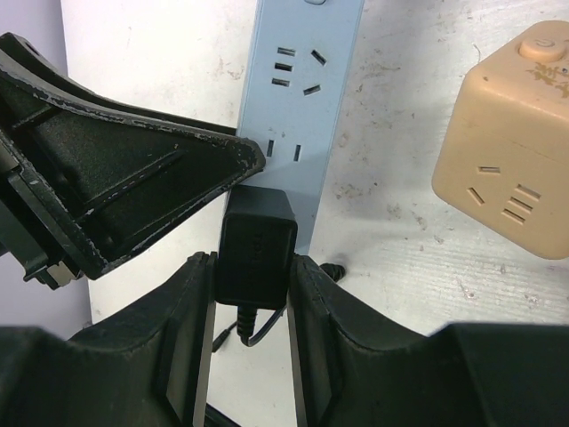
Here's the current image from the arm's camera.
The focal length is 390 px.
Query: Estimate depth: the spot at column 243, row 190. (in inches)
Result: Close to 6.6 inches.
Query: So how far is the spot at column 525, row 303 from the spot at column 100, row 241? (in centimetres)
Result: That's roughly 19.7 centimetres.
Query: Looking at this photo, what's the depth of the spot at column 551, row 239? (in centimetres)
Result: The camera is 13.7 centimetres from the spot at column 551, row 239.
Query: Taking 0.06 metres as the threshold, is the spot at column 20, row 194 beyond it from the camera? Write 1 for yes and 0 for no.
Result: 1
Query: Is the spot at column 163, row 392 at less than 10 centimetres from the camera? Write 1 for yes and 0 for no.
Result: 1
